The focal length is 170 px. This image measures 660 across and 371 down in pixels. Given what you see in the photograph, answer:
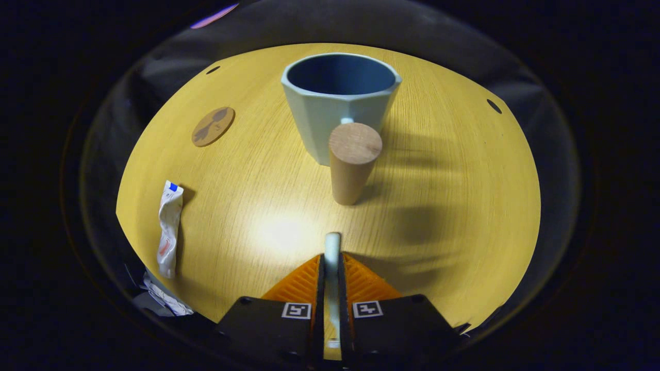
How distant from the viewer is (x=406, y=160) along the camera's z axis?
0.534ft

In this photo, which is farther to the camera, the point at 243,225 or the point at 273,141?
the point at 273,141

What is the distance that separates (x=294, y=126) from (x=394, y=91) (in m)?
0.137

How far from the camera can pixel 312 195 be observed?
15.6 cm

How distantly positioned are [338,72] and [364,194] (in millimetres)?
131

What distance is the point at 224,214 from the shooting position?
0.153 metres

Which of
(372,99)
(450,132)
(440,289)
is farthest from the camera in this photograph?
(450,132)

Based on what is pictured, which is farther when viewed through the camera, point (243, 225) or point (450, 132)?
point (450, 132)

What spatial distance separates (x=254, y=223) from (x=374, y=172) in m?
0.133

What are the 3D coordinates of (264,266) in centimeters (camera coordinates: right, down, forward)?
(-6.5, 8.5, 13.7)

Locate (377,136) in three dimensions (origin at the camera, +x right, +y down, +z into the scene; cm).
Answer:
(1.8, -2.3, 5.9)

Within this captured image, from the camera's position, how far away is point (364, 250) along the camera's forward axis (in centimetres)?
13.9

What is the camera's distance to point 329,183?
159 mm

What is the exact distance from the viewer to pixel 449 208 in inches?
5.72

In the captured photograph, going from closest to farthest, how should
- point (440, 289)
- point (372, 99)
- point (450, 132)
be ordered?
1. point (372, 99)
2. point (440, 289)
3. point (450, 132)

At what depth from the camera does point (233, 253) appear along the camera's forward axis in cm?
14.1

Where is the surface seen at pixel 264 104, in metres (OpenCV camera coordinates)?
(-0.097, -0.143, 0.198)

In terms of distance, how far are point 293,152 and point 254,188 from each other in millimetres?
60

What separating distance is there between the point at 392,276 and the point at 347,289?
0.220ft

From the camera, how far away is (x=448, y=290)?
117mm

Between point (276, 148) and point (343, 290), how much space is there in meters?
0.168

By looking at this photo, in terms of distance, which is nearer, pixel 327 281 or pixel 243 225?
pixel 327 281

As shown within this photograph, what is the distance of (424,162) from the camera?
0.530 feet
